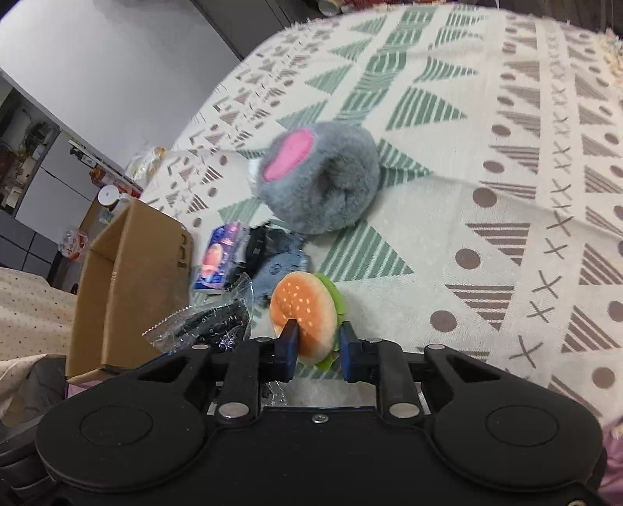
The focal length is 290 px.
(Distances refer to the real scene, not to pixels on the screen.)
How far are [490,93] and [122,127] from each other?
1.418 m

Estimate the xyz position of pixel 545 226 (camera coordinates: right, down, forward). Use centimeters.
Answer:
(15.3, -2.1, 15.4)

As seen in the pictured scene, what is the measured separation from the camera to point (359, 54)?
1.123ft

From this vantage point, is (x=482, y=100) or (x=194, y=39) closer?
(x=482, y=100)

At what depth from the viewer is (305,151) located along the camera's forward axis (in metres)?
0.183

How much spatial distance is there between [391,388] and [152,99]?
1.527 m

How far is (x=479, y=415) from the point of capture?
5.0 cm

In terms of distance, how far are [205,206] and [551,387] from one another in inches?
15.89

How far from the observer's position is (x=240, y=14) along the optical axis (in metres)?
1.005

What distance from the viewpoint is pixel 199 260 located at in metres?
0.320

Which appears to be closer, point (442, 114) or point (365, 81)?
point (442, 114)

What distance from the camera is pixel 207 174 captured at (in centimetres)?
38.0

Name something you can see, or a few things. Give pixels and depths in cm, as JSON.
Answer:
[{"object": "orange plush hamburger", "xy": [305, 317], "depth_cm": 13.6}]

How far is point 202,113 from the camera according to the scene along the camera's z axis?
1.644ft

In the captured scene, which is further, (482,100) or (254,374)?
(482,100)

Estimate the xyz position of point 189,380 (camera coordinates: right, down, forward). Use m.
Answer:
(-0.035, 0.033, 0.067)

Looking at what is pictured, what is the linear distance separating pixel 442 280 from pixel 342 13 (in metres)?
0.737

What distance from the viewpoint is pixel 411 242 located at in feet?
0.658
